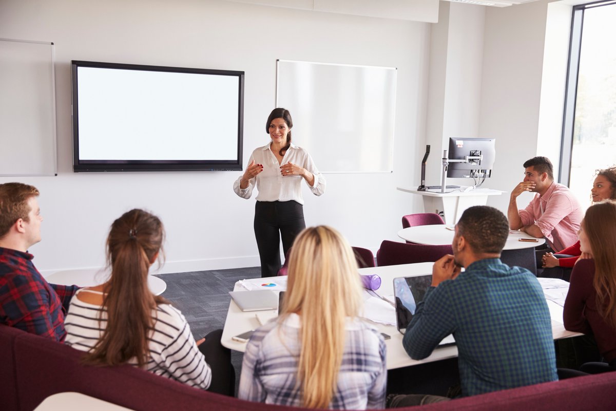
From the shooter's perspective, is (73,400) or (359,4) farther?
(359,4)

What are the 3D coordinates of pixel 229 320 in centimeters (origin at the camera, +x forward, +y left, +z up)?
(232, 34, -50)

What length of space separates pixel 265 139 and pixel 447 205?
211cm

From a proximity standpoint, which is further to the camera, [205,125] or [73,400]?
[205,125]

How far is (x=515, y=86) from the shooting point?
20.9 ft

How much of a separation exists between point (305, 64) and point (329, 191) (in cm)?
149

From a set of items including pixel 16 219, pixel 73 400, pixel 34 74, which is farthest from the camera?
pixel 34 74

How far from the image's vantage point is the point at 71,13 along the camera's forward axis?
5.07m

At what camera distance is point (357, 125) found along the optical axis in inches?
253

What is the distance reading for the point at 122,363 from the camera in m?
1.65

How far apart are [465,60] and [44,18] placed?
468cm

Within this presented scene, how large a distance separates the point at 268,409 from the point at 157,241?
69 centimetres

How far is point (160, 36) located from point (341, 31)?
204 cm

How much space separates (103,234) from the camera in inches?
216

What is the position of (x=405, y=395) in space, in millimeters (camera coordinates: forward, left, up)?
(2098, -380, -743)

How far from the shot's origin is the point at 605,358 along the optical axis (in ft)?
7.50

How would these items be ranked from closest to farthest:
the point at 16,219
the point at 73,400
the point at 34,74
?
the point at 73,400 < the point at 16,219 < the point at 34,74

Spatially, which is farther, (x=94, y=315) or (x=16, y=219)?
(x=16, y=219)

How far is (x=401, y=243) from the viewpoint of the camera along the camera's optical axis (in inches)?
145

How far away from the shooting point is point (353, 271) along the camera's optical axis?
1608 mm

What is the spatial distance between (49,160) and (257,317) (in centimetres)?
372

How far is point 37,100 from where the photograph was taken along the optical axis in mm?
5027

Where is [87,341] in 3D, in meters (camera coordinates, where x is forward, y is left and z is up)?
(1.79, 0.74, -0.46)
